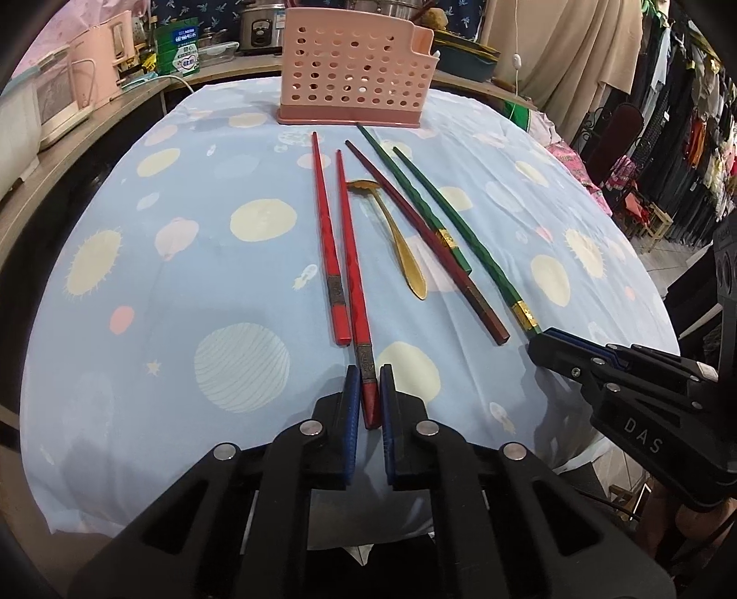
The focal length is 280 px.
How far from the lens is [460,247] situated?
0.627 feet

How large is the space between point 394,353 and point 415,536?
91mm

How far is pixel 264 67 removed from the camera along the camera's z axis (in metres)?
0.475

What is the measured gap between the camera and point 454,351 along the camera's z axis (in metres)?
0.144

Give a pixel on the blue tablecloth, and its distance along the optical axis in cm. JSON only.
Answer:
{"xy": [184, 277], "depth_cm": 14.3}

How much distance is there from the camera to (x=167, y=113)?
1.576 ft

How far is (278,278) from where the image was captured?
6.03 inches

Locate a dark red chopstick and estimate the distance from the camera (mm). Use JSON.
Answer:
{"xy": [437, 245], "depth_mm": 183}

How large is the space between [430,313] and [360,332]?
0.043 metres

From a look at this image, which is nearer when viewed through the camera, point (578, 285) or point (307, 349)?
point (307, 349)

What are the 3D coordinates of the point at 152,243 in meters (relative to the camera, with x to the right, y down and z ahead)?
(-0.152, -0.039, 0.153)

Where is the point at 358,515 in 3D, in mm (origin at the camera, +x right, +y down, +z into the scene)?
(-5, 90, 93)

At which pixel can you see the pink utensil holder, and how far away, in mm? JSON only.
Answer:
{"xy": [355, 79], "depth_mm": 246}

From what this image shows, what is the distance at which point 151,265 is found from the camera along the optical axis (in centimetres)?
14.3

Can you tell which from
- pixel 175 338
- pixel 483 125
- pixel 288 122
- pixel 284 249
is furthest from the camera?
pixel 483 125

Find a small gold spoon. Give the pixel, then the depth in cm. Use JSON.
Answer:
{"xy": [401, 240], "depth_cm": 18.0}

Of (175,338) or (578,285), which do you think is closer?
(175,338)

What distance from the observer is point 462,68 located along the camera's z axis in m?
0.631

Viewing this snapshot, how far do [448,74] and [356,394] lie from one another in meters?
0.946

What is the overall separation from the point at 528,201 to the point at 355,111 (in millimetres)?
221

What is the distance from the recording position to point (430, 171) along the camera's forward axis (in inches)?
9.76
